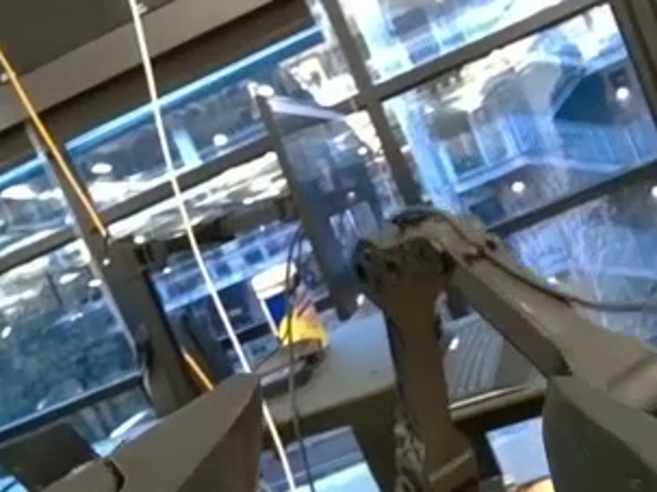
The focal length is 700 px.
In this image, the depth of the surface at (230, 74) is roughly 10.5 feet.
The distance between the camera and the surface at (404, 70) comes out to 10.3 feet.
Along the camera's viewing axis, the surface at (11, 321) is 11.7 feet out.
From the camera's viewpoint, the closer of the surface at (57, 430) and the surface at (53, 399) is the surface at (57, 430).
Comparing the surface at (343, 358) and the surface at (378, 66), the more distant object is the surface at (378, 66).
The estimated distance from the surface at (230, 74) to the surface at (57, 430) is 5.6 feet.
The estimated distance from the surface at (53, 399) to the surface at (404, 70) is 7.8 feet.
